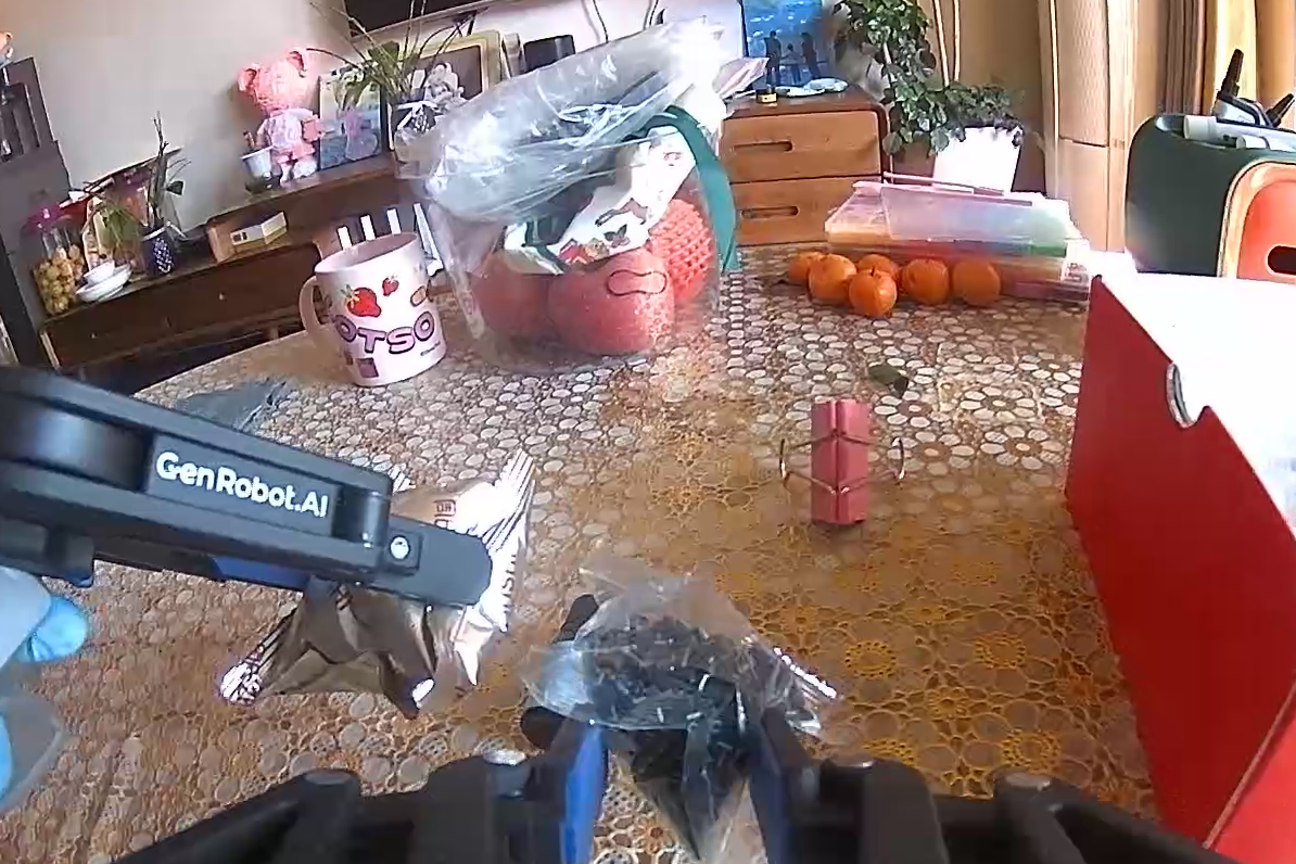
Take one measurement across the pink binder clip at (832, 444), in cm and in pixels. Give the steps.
Actual size ≈ 5.1 cm
Opposite edges: (831, 401), (836, 524)
Size in the image = √((836 − 831)² + (524 − 401)²) = 123 px
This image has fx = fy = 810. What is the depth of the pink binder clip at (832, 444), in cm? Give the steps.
Distance from the camera = focal length × actual size ÷ size in the image = 810 × 5.1 ÷ 123 = 33.6 cm
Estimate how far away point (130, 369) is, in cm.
205.2
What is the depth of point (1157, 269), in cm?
45.4
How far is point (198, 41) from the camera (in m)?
1.71
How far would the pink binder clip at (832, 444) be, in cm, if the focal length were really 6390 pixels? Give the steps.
Distance from the camera = focal length × actual size ÷ size in the image = 6390 × 5.1 ÷ 123 = 265.0 cm
